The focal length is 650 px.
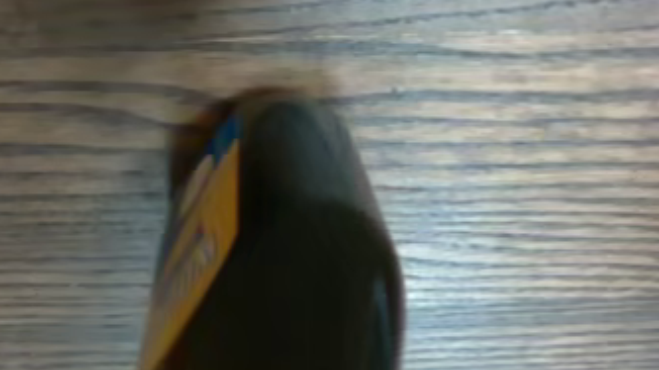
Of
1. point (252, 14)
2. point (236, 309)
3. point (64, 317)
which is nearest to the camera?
point (236, 309)

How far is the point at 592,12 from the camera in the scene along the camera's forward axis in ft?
0.462

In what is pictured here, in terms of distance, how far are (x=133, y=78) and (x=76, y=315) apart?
0.221 ft

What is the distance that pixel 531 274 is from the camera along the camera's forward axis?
0.561 feet

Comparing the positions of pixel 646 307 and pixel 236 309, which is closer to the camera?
pixel 236 309

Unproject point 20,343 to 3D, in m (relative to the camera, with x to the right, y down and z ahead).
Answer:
(-0.083, 0.042, 0.166)

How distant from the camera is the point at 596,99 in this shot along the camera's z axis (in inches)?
5.92

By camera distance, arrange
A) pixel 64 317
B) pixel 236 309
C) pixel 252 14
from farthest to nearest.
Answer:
pixel 64 317 > pixel 252 14 > pixel 236 309

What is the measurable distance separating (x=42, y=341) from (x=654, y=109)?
6.42 inches

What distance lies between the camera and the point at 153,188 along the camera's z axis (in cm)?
14.9

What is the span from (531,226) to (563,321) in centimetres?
3.4

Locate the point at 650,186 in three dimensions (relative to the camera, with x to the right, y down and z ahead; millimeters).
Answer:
(79, 1, 162)

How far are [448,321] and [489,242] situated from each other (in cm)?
2.6

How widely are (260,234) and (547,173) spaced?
8.9cm

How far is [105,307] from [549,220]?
0.378 ft

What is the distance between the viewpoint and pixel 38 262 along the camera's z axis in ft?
0.509

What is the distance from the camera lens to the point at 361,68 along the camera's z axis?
0.463 ft

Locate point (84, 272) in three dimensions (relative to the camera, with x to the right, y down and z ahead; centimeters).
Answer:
(-6.2, 2.2, 15.8)

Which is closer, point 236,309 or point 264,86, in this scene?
point 236,309

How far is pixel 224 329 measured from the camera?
0.083 meters

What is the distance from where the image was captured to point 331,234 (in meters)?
0.096

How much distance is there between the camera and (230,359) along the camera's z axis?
79mm

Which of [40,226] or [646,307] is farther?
[646,307]
